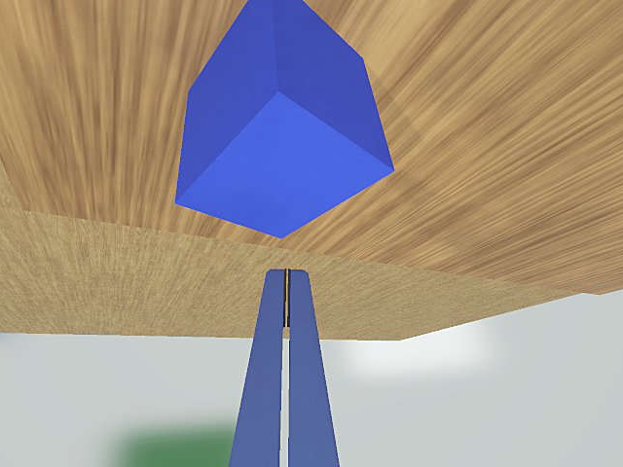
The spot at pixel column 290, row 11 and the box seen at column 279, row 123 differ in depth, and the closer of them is the box seen at column 279, row 123.
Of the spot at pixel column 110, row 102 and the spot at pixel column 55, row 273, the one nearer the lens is the spot at pixel column 110, row 102.
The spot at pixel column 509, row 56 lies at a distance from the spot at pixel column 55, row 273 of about 267 centimetres.
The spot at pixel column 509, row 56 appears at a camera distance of 21 centimetres.
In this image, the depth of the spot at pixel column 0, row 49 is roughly 16 centimetres.
